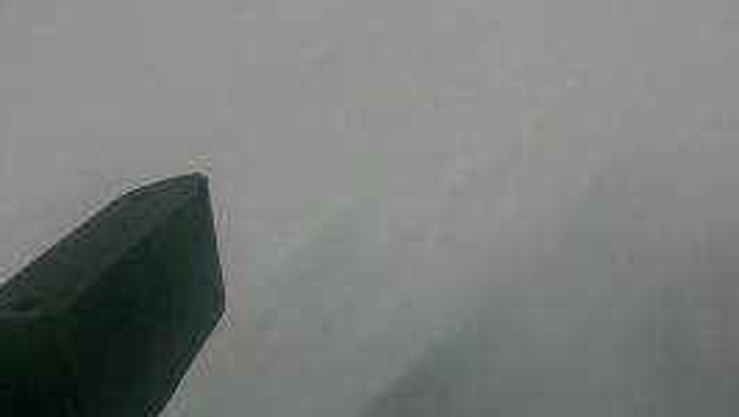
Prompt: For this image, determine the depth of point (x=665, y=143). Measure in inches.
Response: About 5.0 inches.

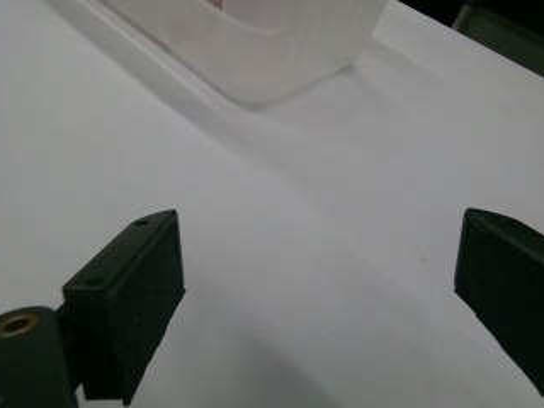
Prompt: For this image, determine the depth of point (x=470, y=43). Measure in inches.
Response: About 15.0 inches.

